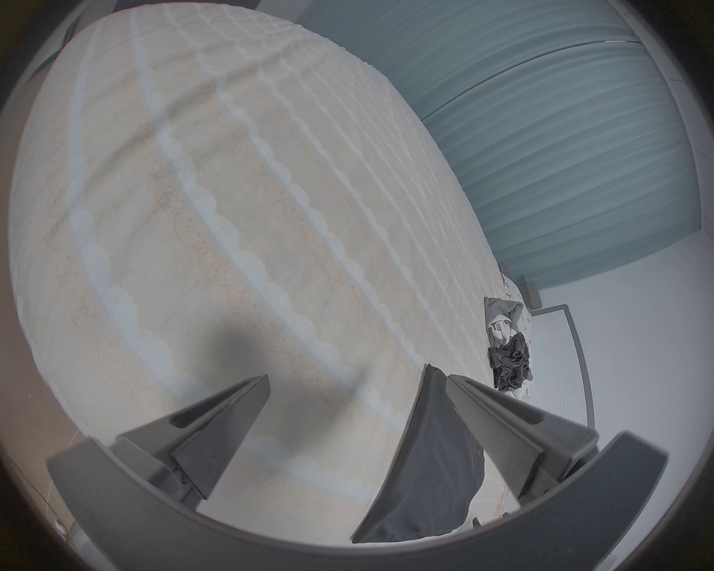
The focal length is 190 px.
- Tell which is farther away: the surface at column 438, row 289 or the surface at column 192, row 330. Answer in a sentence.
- The farther one is the surface at column 438, row 289.
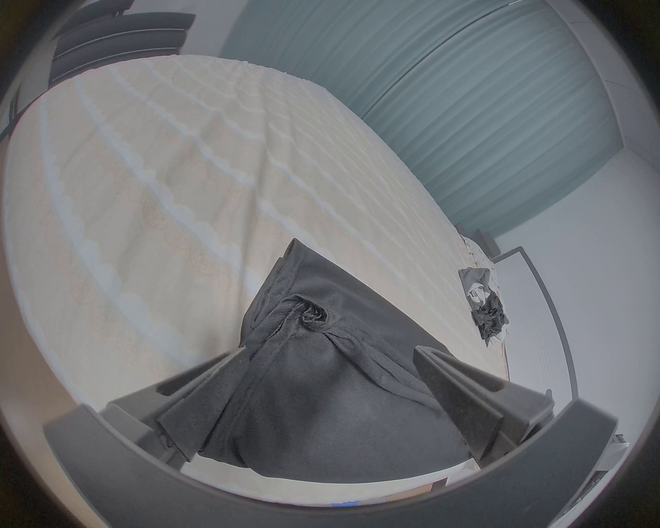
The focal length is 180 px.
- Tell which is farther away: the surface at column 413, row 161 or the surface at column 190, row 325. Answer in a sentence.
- The farther one is the surface at column 413, row 161.
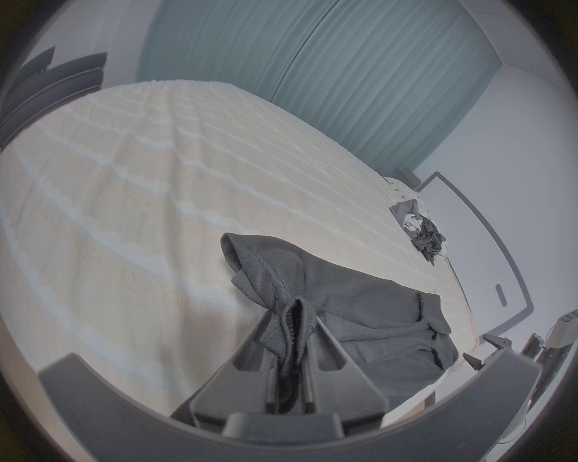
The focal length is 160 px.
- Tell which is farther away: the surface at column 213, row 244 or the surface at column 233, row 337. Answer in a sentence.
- The farther one is the surface at column 213, row 244.
